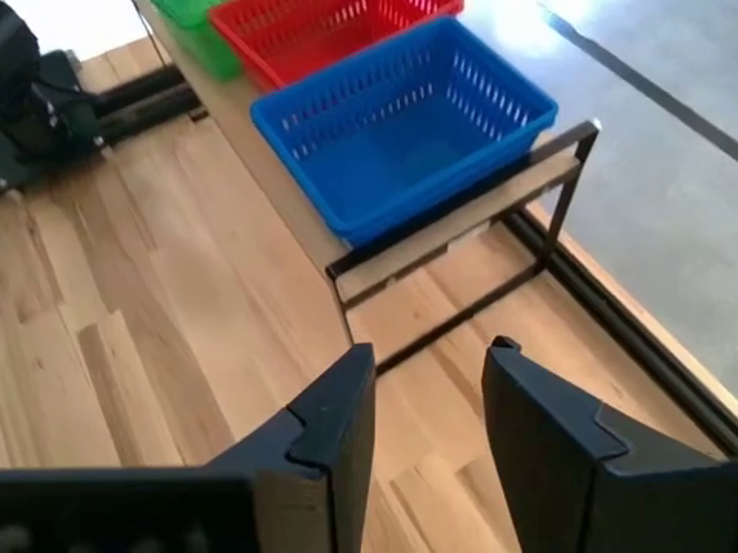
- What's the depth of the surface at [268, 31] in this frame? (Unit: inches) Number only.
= 18.1
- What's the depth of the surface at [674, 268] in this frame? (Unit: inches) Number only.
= 54.8
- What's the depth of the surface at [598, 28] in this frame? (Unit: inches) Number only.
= 77.3
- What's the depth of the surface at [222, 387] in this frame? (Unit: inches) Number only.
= 17.4
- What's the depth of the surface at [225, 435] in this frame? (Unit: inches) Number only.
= 16.6
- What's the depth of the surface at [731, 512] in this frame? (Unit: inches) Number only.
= 1.5
